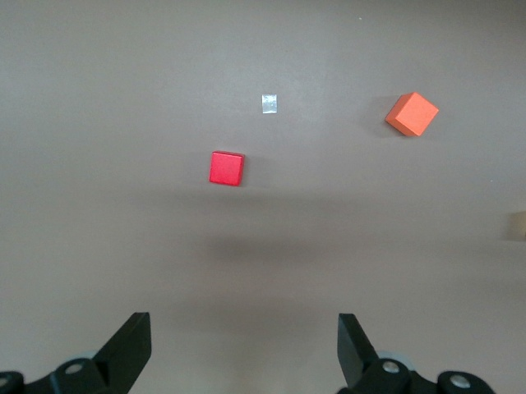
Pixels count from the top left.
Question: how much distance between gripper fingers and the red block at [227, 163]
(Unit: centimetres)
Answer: 36.6

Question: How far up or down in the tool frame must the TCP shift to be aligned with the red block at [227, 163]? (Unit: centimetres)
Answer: up: 9.0

